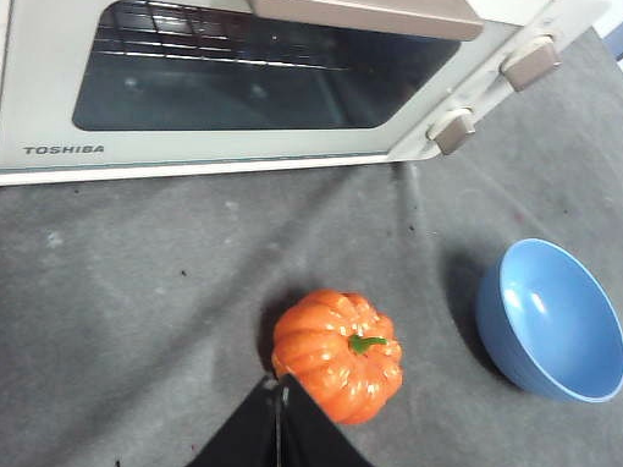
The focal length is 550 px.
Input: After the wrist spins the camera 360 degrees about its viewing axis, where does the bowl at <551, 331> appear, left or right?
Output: Right
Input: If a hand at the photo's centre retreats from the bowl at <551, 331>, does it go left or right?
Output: Left
